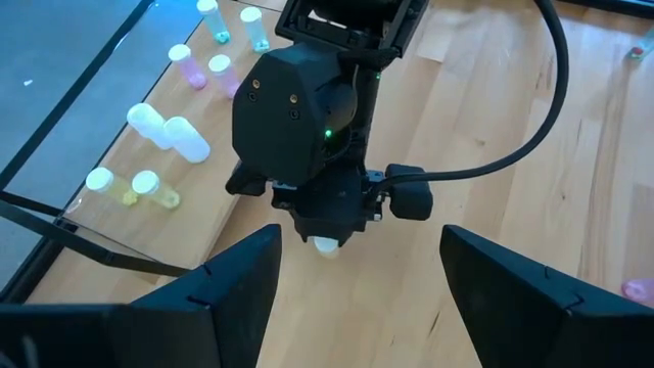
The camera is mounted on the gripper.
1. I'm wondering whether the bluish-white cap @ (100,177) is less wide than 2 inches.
yes
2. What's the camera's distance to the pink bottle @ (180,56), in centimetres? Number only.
41.9
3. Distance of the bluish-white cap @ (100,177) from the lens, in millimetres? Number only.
363
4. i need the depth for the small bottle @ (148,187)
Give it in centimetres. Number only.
35.4
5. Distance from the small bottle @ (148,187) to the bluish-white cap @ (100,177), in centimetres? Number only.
6.1
